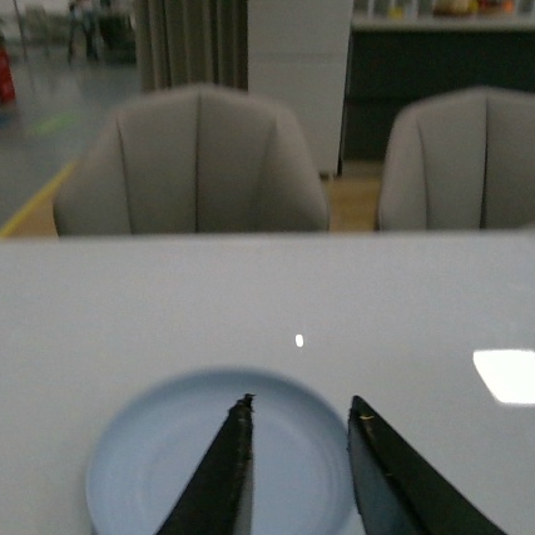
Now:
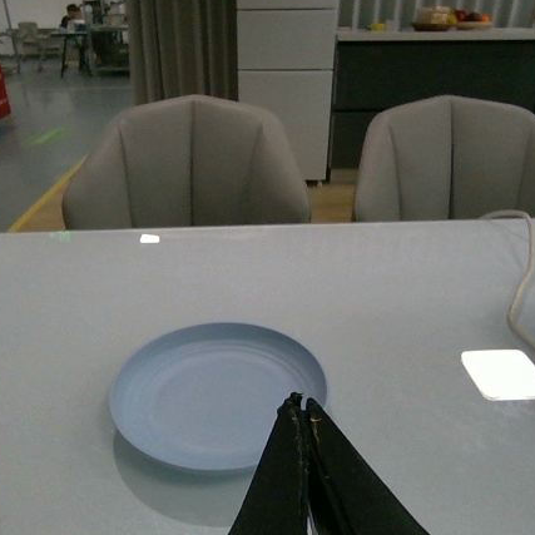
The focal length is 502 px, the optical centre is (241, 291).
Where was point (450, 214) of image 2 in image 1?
[482, 222]
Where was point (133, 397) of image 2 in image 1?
[118, 466]
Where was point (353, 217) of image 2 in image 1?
[377, 224]
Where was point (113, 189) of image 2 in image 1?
[110, 190]
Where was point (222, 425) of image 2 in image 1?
hidden
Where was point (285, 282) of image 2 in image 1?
[301, 308]
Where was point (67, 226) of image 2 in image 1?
[58, 231]
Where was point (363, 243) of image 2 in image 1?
[390, 260]
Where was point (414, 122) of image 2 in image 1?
[445, 119]
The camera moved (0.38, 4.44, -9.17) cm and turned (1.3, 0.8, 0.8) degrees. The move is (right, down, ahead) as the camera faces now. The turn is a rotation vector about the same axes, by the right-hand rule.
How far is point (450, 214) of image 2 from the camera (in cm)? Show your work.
Match in image 1: (482, 222)
Lens distortion: small
Corrected for the turn = (482, 222) rotated by (-1.3, -0.8, -0.8) degrees = (472, 231)
Disparity in x = 472 − 450 = 22 px
Pixels from centre = 472 − 241 = 231 px
Depth = (focal length × move right − pixels from centre × move ahead) ÷ disparity = (502 × 0.38 − 231 × (-9.17)) ÷ 22 = (190.76 − (-2118.27)) ÷ 22 = 2309.03 ÷ 22 = 105.0 cm
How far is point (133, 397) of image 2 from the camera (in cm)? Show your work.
Match in image 1: (118, 466)
Lens distortion: small
Corrected for the turn = (118, 466) rotated by (-1.3, -0.8, -0.8) degrees = (112, 481)
Disparity in y = 481 − 397 = 84 px
Pixels from centre = 481 − 291 = 190 px
Depth = (focal length × move down − pixels from centre × move ahead) ÷ disparity = (502 × 4.44 − 190 × (-9.17)) ÷ 84 = (2228.88 − (-1742.3)) ÷ 84 = 3971.18 ÷ 84 = 47.3 cm
